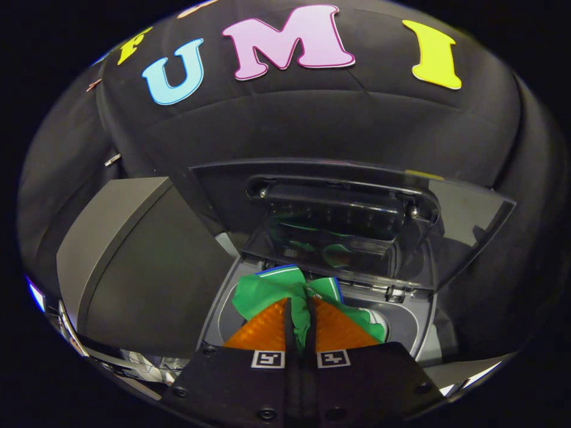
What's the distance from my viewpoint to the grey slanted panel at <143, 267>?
Approximately 23.6 centimeters.
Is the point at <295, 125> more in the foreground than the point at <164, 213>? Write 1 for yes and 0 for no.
0
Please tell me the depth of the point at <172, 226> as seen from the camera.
The depth is 29.7 centimeters.
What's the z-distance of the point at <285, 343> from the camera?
Close to 7.7 centimeters.
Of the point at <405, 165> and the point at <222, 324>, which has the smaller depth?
The closer one is the point at <222, 324>.
